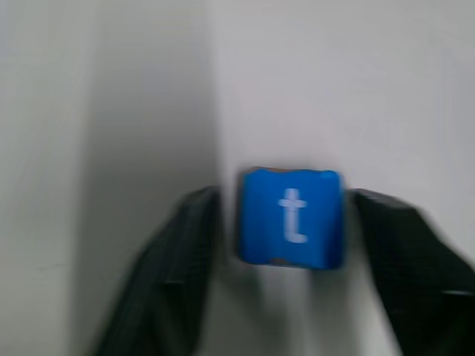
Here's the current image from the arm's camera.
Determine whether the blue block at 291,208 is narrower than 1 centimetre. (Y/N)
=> N.
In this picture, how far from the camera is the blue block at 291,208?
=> 3.7 inches or so.
